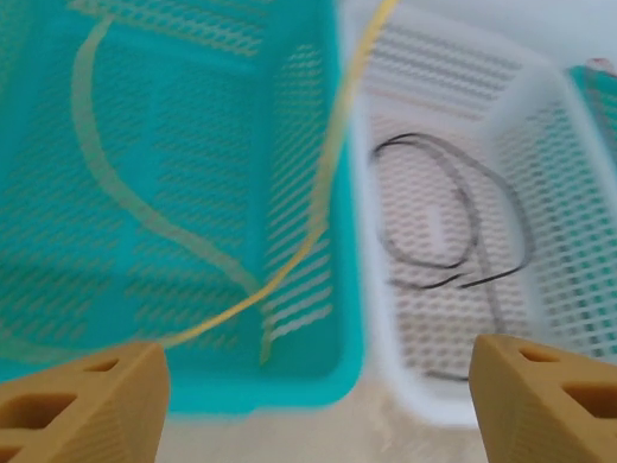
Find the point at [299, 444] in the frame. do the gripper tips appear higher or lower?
Higher.
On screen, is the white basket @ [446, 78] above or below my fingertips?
Above.
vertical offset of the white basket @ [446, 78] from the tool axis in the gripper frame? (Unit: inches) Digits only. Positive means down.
1.5
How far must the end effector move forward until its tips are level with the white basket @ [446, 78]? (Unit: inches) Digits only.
16.5
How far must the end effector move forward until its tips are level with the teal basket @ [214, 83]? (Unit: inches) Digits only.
14.2
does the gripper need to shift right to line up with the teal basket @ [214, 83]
No.
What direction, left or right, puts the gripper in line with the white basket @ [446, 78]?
right
